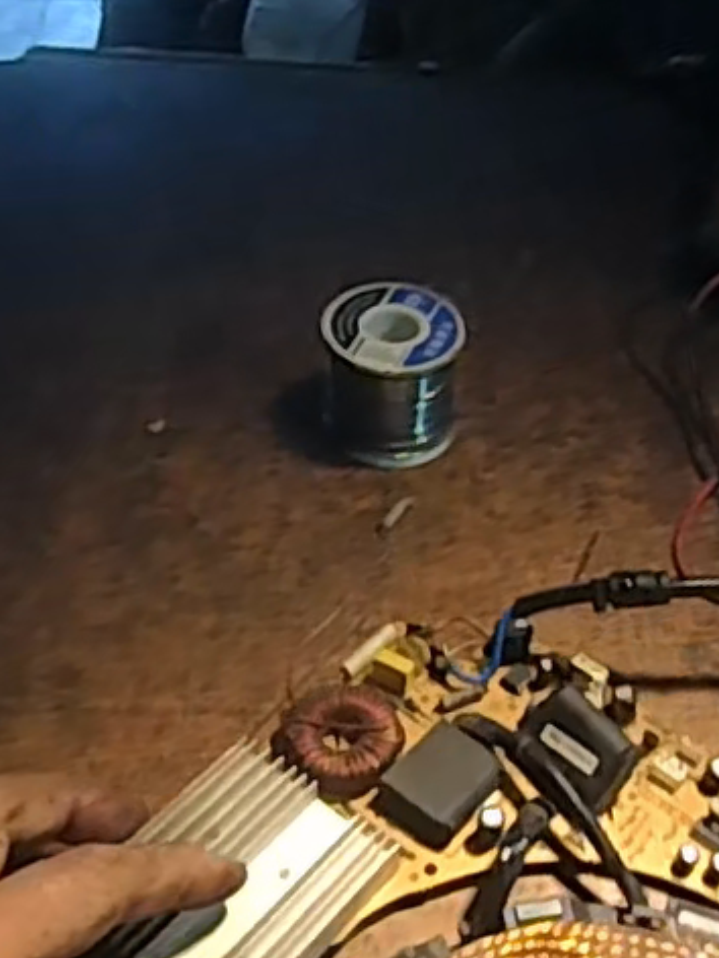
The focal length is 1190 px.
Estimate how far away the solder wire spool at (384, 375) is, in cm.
45.4
